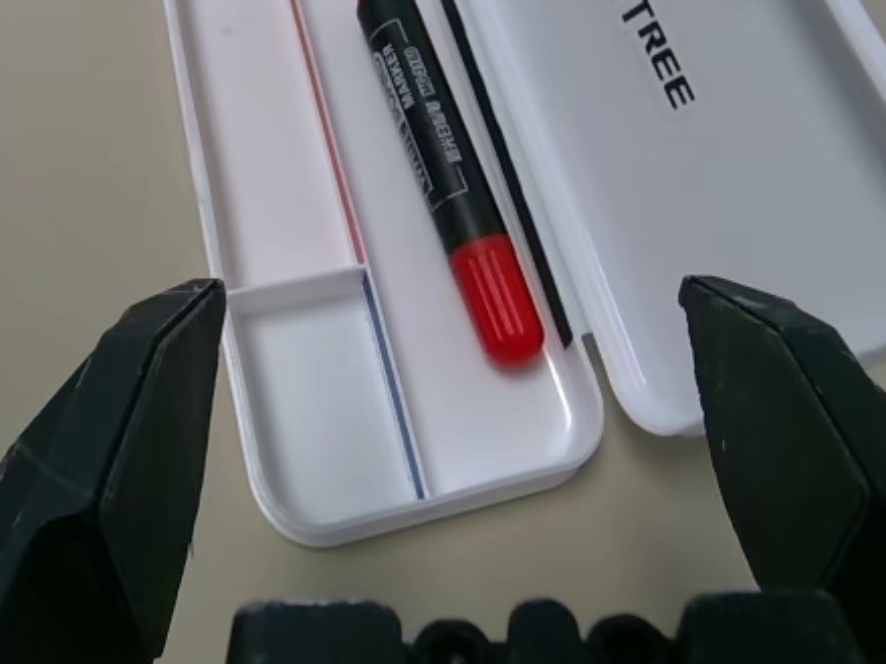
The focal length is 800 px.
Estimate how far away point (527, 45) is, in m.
0.231
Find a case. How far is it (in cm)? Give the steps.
Location: (689, 101)
Endpoints: (208, 253), (857, 0)
Span in pixels = sqrt((857 - 208)^2 + (253 - 0)^2) = 697 px
Physical span ≈ 15.7 cm
Distance = focal length * physical span / span in pixels = 800 * 15.7 / 697 = 18.0 cm
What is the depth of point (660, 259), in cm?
18.9
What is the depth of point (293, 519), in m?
0.188
